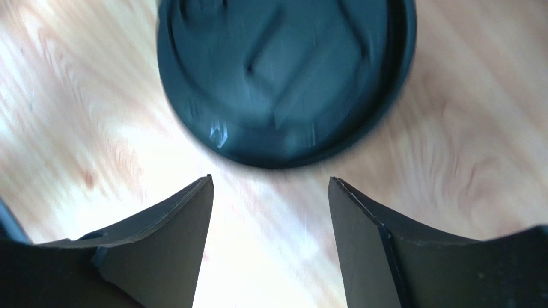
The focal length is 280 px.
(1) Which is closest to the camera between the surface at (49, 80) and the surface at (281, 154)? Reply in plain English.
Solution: Of the surface at (281, 154) and the surface at (49, 80), the one nearer the lens is the surface at (281, 154).
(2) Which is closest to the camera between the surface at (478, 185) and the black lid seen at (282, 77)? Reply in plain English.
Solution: Of the black lid seen at (282, 77) and the surface at (478, 185), the one nearer the lens is the black lid seen at (282, 77).
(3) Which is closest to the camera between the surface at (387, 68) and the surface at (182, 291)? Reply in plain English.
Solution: Of the surface at (182, 291) and the surface at (387, 68), the one nearer the lens is the surface at (387, 68).
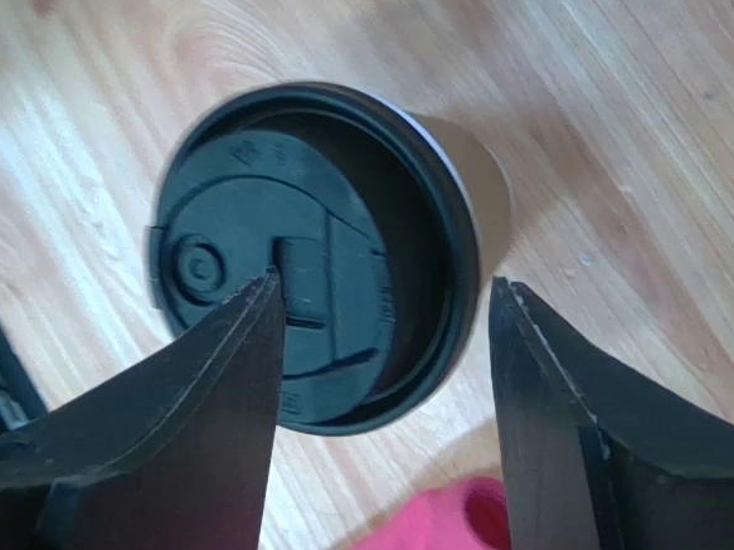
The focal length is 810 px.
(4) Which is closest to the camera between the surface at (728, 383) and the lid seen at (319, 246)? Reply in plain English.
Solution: Of the lid seen at (319, 246) and the surface at (728, 383), the one nearer the lens is the lid seen at (319, 246).
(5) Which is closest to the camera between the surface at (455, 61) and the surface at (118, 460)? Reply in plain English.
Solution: Of the surface at (118, 460) and the surface at (455, 61), the one nearer the lens is the surface at (118, 460).
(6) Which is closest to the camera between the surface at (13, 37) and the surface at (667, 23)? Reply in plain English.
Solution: Of the surface at (667, 23) and the surface at (13, 37), the one nearer the lens is the surface at (667, 23).
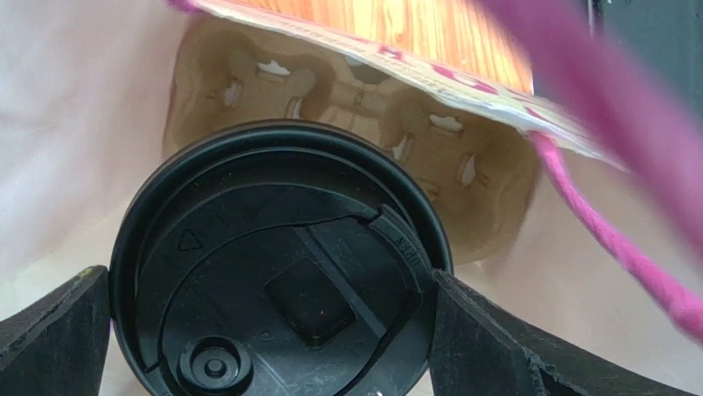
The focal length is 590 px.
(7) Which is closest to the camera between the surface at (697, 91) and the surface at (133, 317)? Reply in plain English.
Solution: Of the surface at (133, 317) and the surface at (697, 91), the one nearer the lens is the surface at (133, 317).
